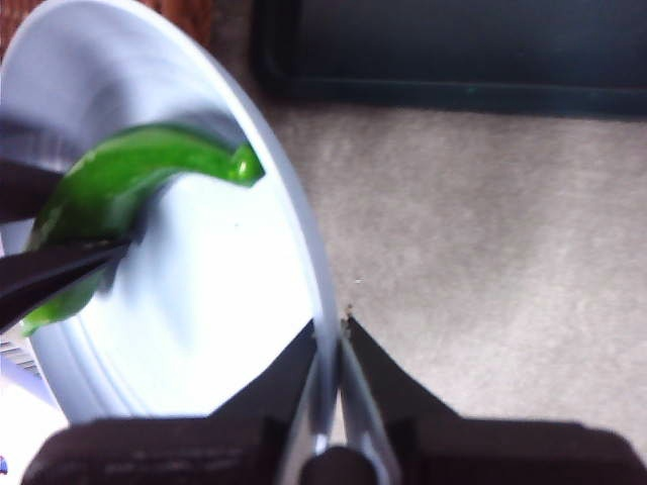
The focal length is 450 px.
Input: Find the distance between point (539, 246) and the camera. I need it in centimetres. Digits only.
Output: 20
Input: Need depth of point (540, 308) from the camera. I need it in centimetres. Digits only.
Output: 20
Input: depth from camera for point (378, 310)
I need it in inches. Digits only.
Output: 10
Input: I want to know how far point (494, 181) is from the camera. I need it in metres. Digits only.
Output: 0.21
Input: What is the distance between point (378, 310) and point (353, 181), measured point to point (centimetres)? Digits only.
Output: 7
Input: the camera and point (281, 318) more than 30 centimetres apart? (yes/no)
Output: no
